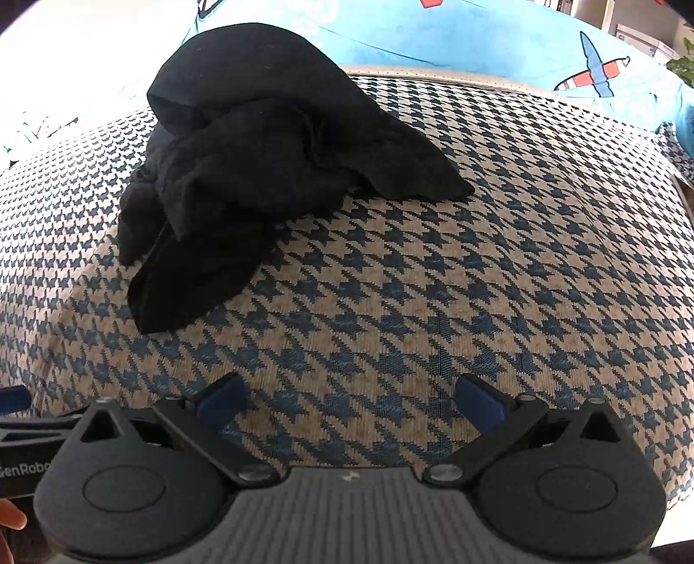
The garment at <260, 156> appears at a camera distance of 14.6cm.
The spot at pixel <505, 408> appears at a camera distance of 8.8cm.
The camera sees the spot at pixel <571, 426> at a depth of 6.3cm.
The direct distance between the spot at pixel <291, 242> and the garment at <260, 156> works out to 6.0cm.
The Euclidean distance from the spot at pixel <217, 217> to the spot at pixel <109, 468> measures 12.5cm.
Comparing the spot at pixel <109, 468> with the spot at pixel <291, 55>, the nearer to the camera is the spot at pixel <109, 468>.
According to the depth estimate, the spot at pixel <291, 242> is 19.2cm from the camera.
